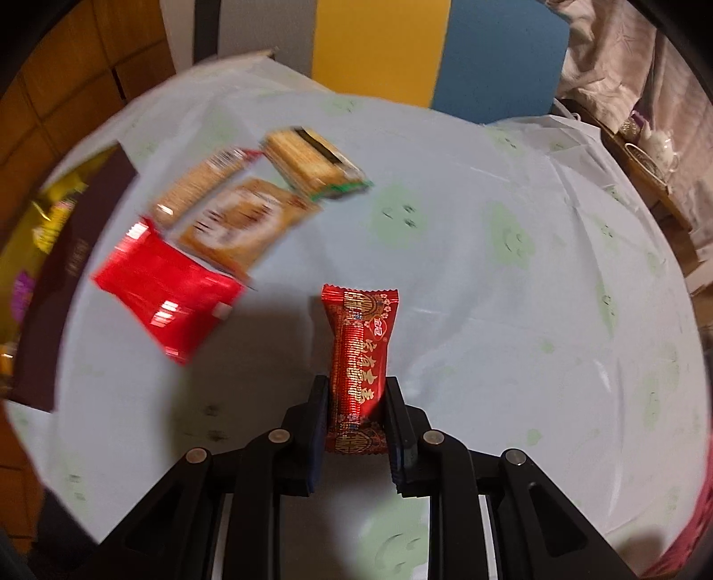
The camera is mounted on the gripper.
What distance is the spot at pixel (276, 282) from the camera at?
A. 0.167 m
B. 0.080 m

A

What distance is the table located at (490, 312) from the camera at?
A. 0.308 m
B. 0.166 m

B

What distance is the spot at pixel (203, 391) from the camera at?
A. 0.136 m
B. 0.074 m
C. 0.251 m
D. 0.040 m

A

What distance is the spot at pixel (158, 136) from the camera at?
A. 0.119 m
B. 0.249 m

B

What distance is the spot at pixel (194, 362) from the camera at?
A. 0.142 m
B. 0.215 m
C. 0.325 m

A

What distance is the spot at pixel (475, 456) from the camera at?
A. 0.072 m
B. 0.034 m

A

